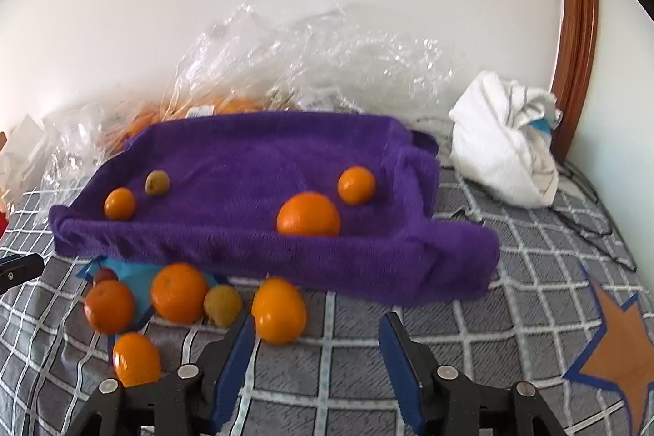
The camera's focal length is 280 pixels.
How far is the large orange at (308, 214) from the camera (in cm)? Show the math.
Physical span ≈ 4.0 cm
Opposite edges: (278, 214), (339, 214)
Span in pixels = 339 - 278 = 61 px
Depth = focal length * physical span / span in pixels = 280 * 4.0 / 61 = 18.4 cm
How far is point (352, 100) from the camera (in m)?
0.318
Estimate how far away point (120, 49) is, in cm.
33.7
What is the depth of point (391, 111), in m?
0.346
